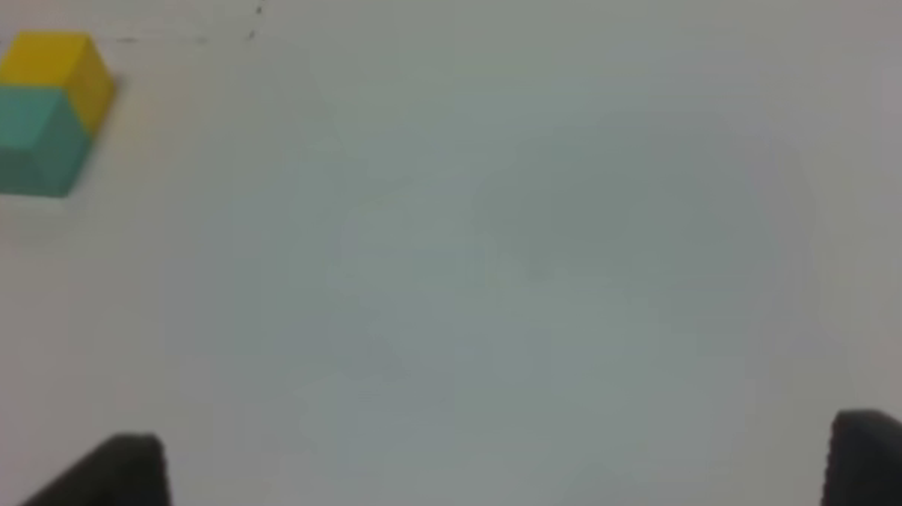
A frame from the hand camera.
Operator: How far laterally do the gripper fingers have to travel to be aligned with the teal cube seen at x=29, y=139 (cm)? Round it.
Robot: left: 19 cm
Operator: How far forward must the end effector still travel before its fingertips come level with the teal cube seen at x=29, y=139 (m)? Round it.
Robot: around 0.30 m
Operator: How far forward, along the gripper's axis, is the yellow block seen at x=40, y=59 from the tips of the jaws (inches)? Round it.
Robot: around 14 in
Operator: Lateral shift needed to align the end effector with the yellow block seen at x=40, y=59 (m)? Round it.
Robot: left: 0.20 m
